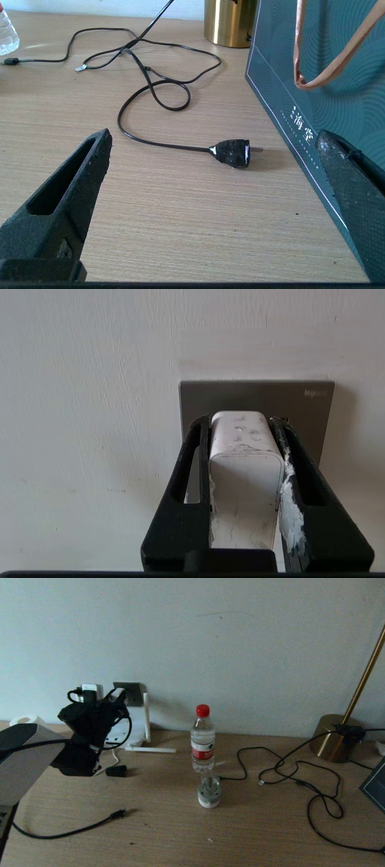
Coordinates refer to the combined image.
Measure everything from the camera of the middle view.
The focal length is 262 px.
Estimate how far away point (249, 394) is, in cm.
14.4
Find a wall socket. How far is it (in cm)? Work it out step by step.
Location: (306, 405)
Endpoints: (179, 395), (327, 422)
Size in the image = √((327 - 179)² + (422 - 395)²) = 150 px
Physical size ≈ 8.7 cm
Distance from the camera = focal length × physical size / size in the image = 262 × 8.7 / 150 = 15.2 cm
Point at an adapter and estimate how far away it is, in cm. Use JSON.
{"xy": [246, 457], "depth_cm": 9.0}
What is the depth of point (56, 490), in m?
0.178
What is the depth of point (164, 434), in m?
0.161
